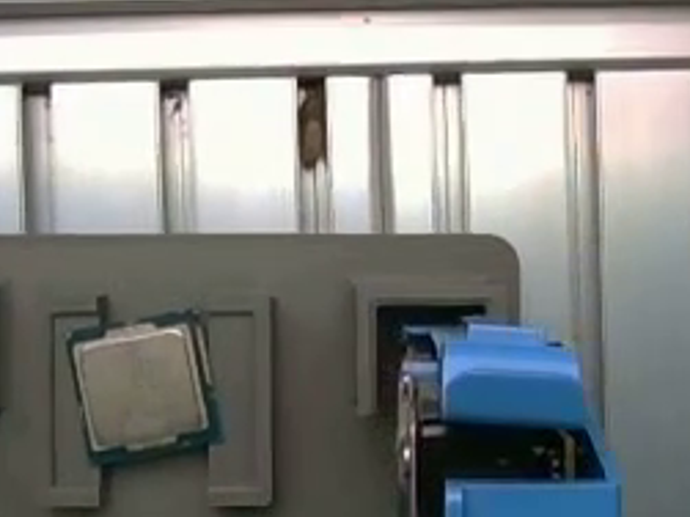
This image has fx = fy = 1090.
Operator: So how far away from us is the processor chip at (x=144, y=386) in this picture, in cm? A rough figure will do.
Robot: 30
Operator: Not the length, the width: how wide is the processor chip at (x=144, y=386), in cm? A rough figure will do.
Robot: 4
